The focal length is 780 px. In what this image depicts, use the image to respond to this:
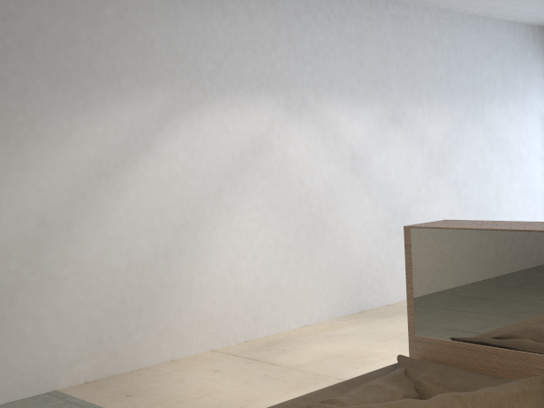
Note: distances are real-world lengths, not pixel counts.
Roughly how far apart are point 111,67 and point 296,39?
64.8 inches

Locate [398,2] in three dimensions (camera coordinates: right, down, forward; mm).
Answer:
(1059, -1691, 6583)

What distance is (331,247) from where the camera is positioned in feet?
19.7

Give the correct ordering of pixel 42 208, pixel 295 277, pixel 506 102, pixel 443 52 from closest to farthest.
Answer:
pixel 42 208, pixel 295 277, pixel 443 52, pixel 506 102

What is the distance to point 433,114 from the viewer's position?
274 inches

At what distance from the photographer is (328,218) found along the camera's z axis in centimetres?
597

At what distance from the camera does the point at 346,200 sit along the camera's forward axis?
6.12 meters

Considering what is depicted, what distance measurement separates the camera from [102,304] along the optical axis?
4551 mm

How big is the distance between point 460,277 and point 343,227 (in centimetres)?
388

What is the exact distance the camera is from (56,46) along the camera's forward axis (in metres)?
4.33

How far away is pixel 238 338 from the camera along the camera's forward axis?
5.31 m

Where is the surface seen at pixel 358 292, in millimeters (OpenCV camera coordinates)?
(684, 700, 6233)

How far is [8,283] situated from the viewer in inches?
163

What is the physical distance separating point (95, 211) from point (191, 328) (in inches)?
41.3

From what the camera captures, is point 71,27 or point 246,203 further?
point 246,203

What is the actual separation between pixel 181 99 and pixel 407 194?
8.24ft

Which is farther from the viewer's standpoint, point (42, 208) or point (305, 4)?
point (305, 4)

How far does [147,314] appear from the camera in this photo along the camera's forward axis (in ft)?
15.7

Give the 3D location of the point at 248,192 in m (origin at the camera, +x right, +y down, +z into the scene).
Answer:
(-0.16, -0.08, 5.38)

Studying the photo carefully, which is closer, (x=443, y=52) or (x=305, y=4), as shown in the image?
(x=305, y=4)

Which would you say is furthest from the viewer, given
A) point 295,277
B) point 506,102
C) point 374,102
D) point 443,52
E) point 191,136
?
point 506,102

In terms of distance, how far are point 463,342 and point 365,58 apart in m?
4.35

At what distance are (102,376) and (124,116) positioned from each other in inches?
61.1
